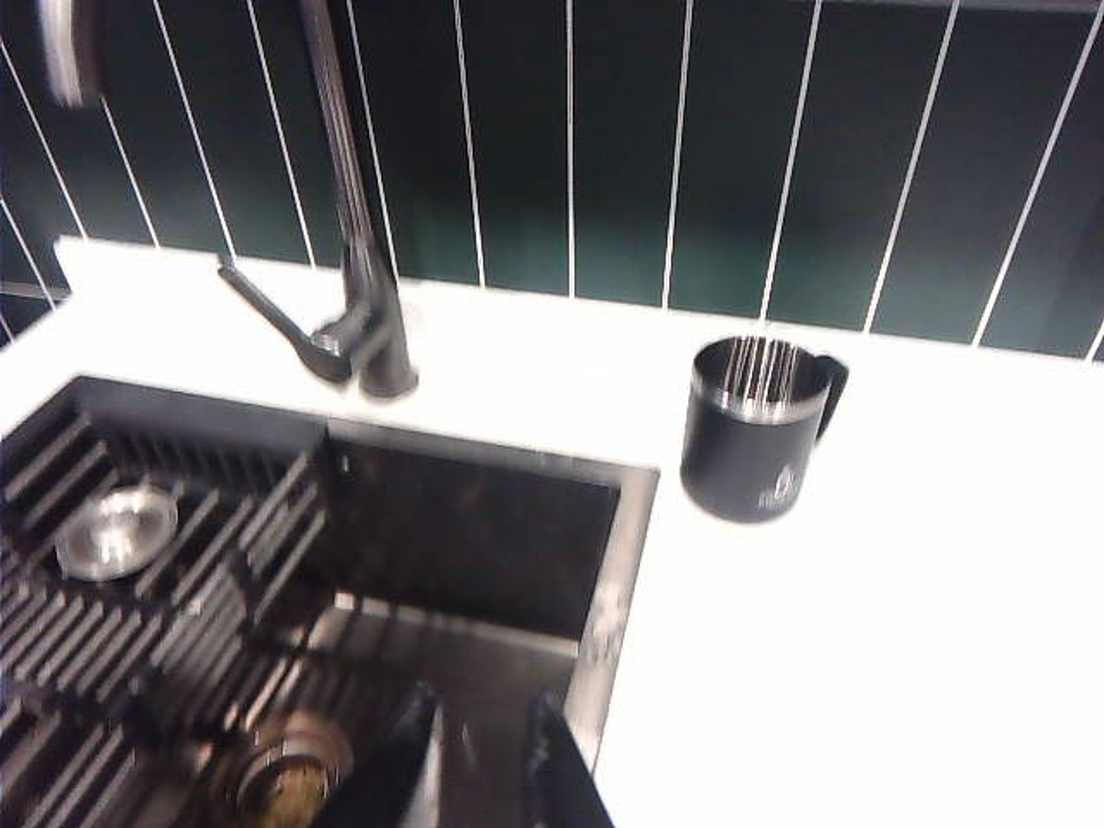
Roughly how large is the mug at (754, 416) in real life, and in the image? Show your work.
Physical size ~ 12.3 cm
Edges: (721, 517), (780, 340)
Size in pixels = sqrt((780 - 721)**2 + (517 - 340)**2) = 187 px
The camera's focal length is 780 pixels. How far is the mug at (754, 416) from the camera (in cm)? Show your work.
Depth = focal length * physical size / size in pixels = 780 * 12.3 / 187 = 51.3 cm
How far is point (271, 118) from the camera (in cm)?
60.7
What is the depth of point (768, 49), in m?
0.493
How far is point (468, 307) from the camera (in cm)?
66.3
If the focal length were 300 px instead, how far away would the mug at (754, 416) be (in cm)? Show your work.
Depth = focal length * physical size / size in pixels = 300 * 12.3 / 187 = 19.7 cm
